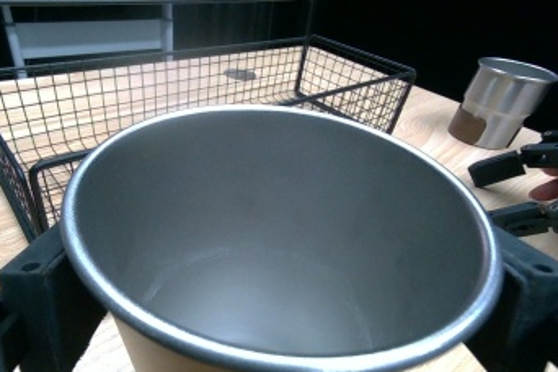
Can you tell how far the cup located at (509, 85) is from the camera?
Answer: I'd say 37.2 cm.
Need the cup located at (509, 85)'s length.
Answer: It's 11.0 cm long.
